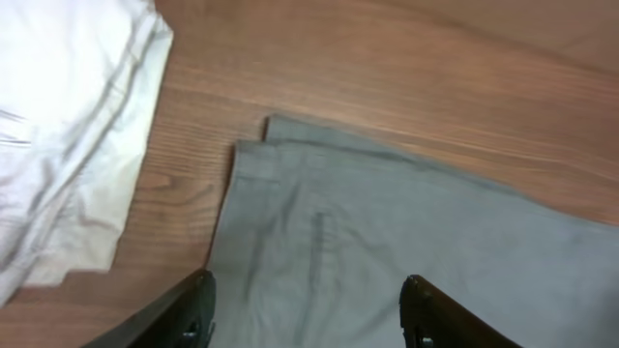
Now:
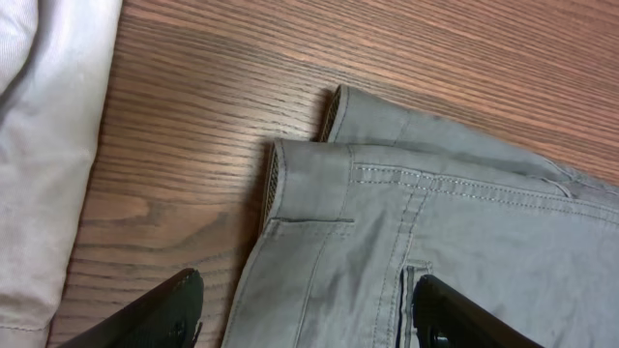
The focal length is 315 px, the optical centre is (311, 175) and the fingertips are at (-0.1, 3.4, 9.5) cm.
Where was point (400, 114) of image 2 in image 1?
[306, 127]
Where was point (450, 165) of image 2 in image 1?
[335, 152]
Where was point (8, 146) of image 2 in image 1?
[106, 147]
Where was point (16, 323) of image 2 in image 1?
[103, 235]
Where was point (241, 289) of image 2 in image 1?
[221, 220]
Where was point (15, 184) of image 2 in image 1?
[108, 166]
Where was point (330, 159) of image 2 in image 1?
[264, 148]
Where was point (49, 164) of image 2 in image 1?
[124, 156]
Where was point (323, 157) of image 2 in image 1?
[260, 147]
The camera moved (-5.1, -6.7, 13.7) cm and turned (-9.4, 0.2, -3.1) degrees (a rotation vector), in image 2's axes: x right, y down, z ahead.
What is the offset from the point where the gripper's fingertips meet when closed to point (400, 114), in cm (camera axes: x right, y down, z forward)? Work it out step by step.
Same point in image 1: (306, 127)
Lens distortion: small
With the camera's turn undone = (306, 127) rotated by (9.4, -0.2, 3.1) degrees = (309, 72)
Shift in x = 309 - 400 = -91 px
Pixels from centre = 309 - 311 = -2 px
Depth = (focal length · move right - pixels from centre · move ahead) / shift = (315 · (-5.1) - (-2) · 13.7) / (-91) = (-1606.5 - (-27.4)) / (-91) = -1579.1 / (-91) = 17.4 cm
Right of the camera = (x - centre x) · depth / focal length = (400 - 311) · 17.4 / 315 = 4.9 cm
Down from the camera = (y - centre y) · depth / focal length = (114 - 175) · 17.4 / 315 = -3.4 cm
From the fingertips = (right, down, depth) - fingertips = (4.9, -3.4, 17.4) - (-0.1, 3.4, 9.5) = (5.0, -6.8, 7.9) cm
Between the fingers? no
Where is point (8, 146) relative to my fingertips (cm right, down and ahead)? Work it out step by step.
Same point in image 1: (106, 147)
Lens distortion: small
With the camera's turn undone = (106, 147) rotated by (9.4, -0.2, 3.1) degrees = (101, 82)
Shift in x = 101 - 8 = 93 px
Pixels from centre = 101 - 311 = -210 px
Depth = (focal length · move right - pixels from centre · move ahead) / shift = (315 · (-5.1) - (-210) · 13.7) / 93 = (-1606.5 - (-2877)) / 93 = 1270.5 / 93 = 13.7 cm
Right of the camera ≈ -13.4 cm
Down from the camera ≈ -1.3 cm
From the fingertips = (right, down, depth) - fingertips = (-13.4, -1.3, 13.7) - (-0.1, 3.4, 9.5) = (-13.3, -4.7, 4.2) cm
Between the fingers? no
